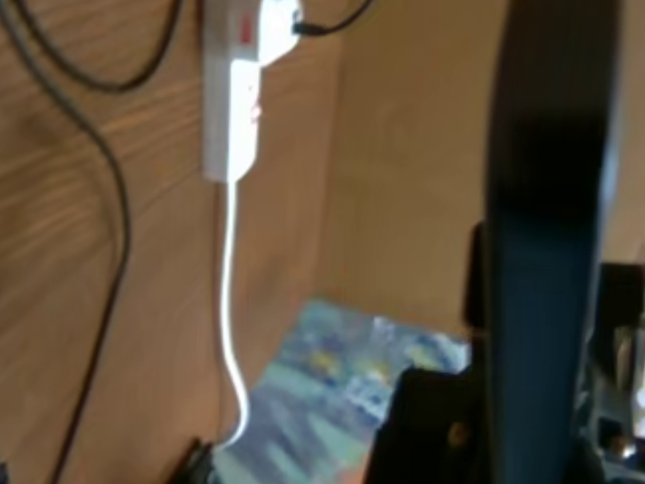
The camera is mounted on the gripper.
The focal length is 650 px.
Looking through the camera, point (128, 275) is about 0.44 m away.
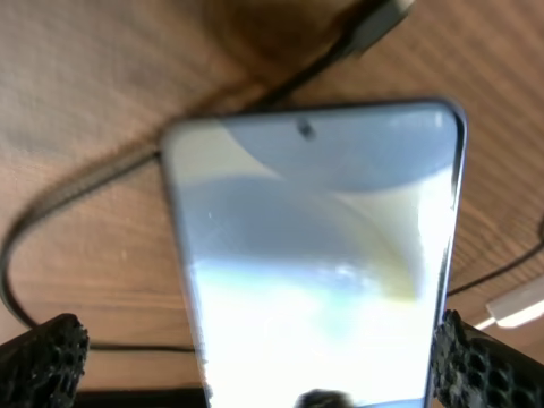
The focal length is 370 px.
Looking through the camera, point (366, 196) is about 0.10 m away.
